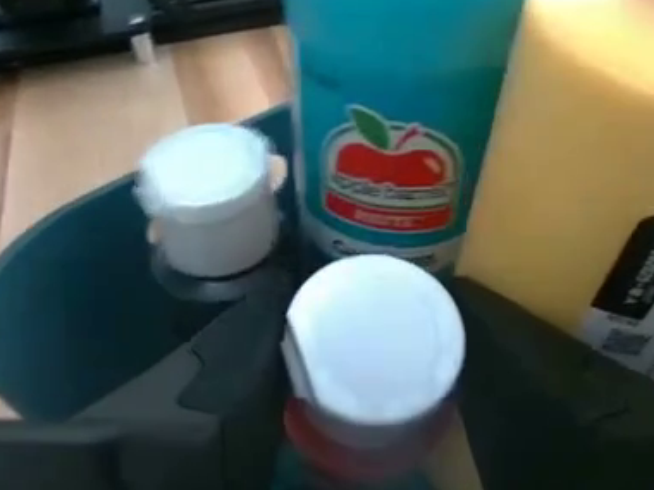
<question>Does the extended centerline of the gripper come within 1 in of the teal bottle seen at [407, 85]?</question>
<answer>nope</answer>
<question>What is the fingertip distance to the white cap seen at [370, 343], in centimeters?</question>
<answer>2.6 cm</answer>
